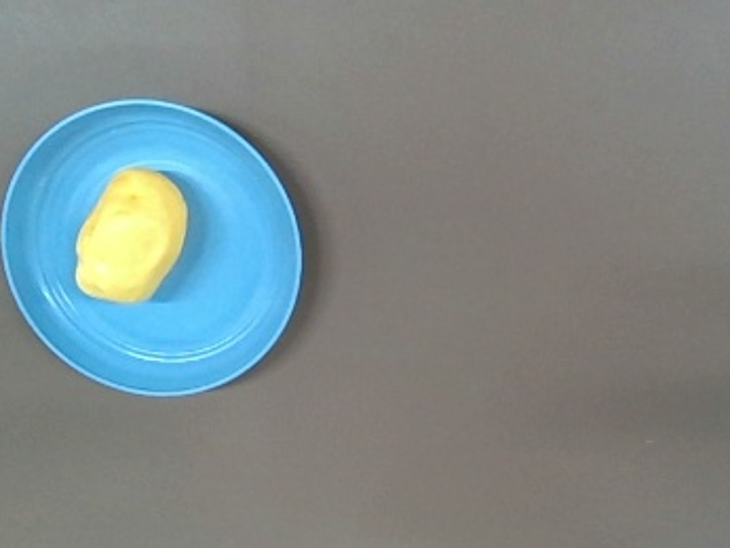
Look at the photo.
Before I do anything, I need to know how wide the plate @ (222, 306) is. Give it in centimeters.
19.9
